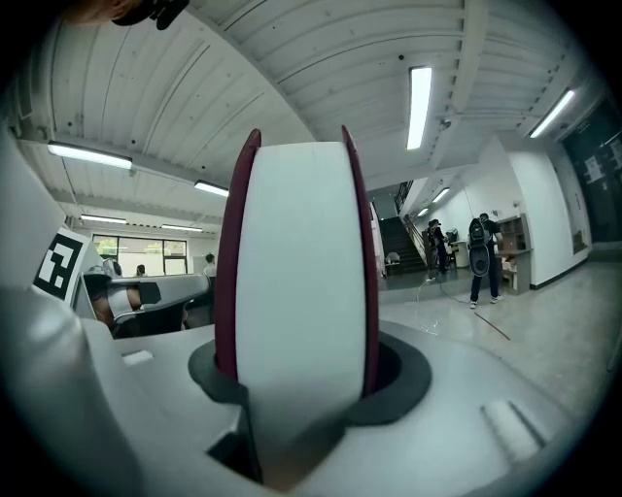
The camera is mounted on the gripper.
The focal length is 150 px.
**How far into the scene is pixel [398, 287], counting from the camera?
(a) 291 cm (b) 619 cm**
a

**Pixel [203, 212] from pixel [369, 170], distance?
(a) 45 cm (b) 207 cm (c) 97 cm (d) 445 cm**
d

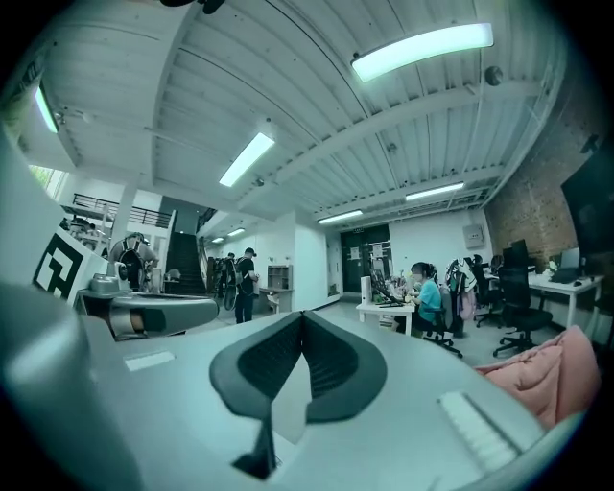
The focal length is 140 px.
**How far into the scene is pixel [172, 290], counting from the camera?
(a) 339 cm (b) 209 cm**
a

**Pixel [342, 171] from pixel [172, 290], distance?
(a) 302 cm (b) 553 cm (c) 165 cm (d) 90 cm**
b

